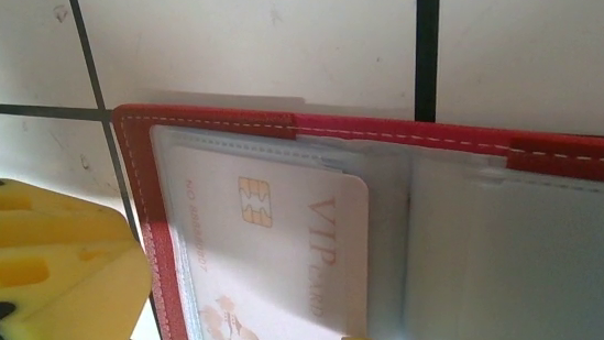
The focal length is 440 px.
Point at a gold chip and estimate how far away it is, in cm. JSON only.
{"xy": [254, 200], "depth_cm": 10.2}
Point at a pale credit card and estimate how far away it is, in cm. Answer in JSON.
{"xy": [271, 252], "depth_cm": 10.5}
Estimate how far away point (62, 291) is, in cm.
8.4
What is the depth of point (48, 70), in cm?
14.1
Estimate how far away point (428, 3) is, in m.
0.07
